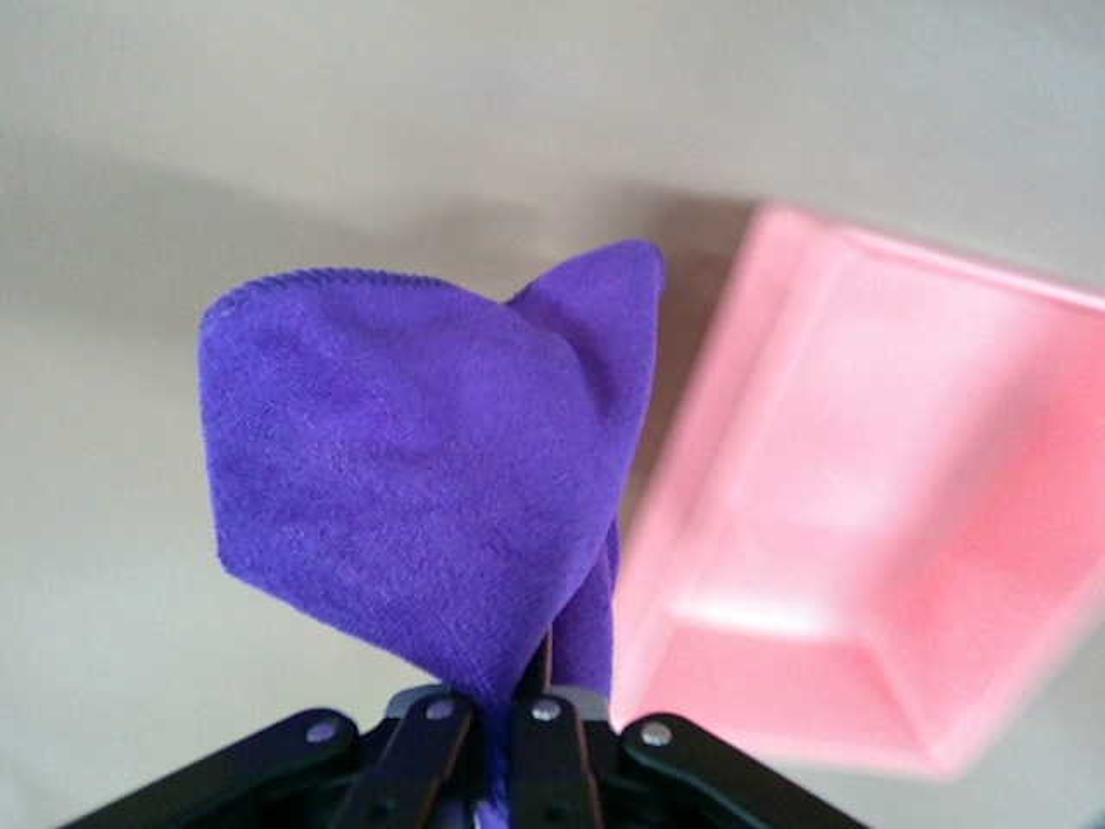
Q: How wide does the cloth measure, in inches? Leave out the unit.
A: 3.3
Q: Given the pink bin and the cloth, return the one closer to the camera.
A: cloth
